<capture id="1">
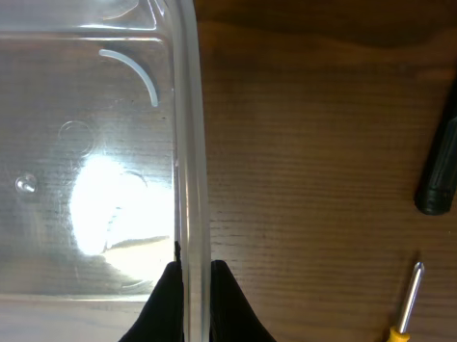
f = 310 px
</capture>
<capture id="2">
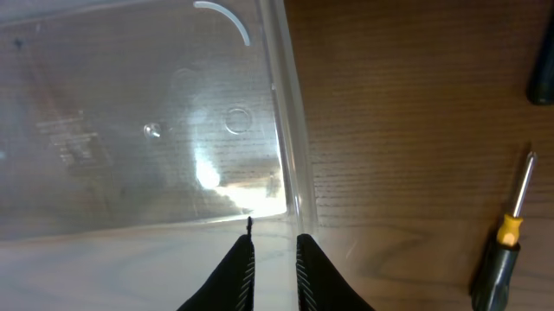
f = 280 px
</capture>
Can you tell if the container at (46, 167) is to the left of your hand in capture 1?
Yes.
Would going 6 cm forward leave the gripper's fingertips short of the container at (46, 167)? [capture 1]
Yes.
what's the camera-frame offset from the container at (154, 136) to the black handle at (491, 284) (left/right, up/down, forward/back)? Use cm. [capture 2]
26 cm right, 12 cm down, 2 cm forward.
